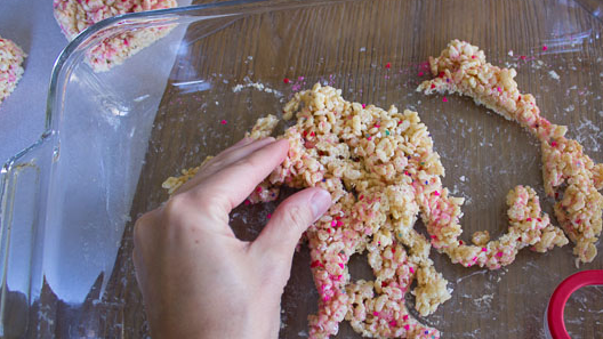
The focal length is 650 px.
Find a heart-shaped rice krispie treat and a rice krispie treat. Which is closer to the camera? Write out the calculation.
Heart-shaped rice krispie treat: pixel (106, 5), depth: about 41.7 cm
Rice krispie treat: pixel (553, 139), depth: about 37.6 cm
Depths: 37.6 < 41.7
Answer: rice krispie treat
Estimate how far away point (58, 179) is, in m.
0.373
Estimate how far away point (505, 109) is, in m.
0.383
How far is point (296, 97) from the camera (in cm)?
38.6
